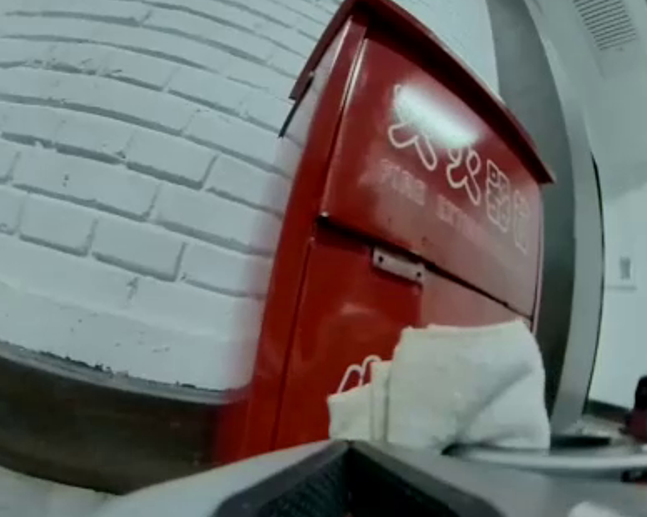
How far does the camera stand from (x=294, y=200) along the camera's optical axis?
0.138 m

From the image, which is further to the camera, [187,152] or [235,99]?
[235,99]

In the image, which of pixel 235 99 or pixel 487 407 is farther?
pixel 235 99

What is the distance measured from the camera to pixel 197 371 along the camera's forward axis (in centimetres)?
29.4

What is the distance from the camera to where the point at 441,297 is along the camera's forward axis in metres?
0.176

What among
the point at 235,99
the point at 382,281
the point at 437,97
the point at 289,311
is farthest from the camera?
the point at 235,99

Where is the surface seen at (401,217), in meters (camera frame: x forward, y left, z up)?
(0.161, -0.050, 0.027)

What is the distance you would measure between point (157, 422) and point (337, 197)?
1.086ft

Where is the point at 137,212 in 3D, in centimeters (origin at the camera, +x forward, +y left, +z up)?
(29.7, 24.2, 7.0)

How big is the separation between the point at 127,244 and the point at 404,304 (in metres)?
0.335

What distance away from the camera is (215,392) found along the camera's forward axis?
289mm

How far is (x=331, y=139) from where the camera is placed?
0.149m

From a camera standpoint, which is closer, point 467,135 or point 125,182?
point 467,135

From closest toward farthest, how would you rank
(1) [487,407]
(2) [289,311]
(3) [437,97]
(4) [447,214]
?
(1) [487,407], (2) [289,311], (4) [447,214], (3) [437,97]

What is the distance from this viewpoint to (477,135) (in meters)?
0.226

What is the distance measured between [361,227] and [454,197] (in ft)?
0.320

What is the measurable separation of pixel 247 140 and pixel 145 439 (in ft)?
1.431

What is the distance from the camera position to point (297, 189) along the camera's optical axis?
0.140 metres

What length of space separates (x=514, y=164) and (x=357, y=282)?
274mm

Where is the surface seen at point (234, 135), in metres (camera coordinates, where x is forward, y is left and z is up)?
(0.364, 0.131, 0.186)

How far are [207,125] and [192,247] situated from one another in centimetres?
18.3

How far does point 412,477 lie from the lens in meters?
0.058

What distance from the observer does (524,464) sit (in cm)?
5.6
